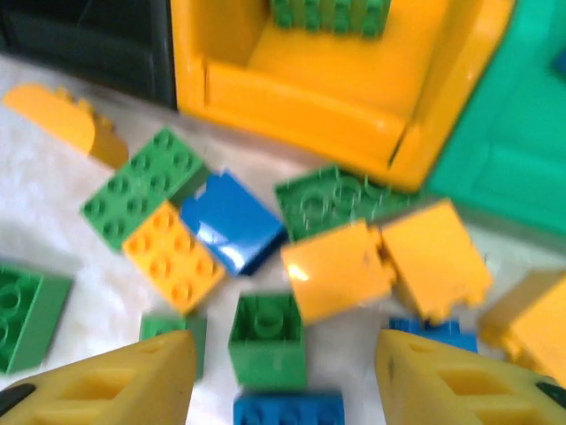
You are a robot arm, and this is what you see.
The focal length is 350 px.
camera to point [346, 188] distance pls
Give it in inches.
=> 6.5
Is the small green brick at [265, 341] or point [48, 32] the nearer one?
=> small green brick at [265, 341]
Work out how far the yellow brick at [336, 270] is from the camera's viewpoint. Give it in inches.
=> 5.7
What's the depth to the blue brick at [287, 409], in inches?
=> 5.8
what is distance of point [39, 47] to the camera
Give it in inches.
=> 7.3
